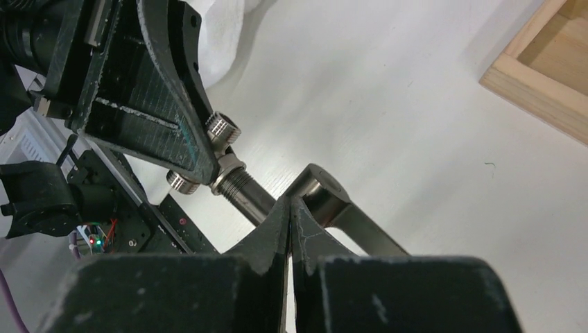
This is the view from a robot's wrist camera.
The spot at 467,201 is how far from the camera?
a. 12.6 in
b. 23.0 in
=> a
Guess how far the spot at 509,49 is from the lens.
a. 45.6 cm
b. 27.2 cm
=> b
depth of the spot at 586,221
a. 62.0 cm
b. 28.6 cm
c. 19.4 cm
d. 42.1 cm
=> b
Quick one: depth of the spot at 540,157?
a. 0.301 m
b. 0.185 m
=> a
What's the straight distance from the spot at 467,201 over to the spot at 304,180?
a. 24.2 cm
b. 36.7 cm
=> a
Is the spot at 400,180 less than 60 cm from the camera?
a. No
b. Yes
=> b
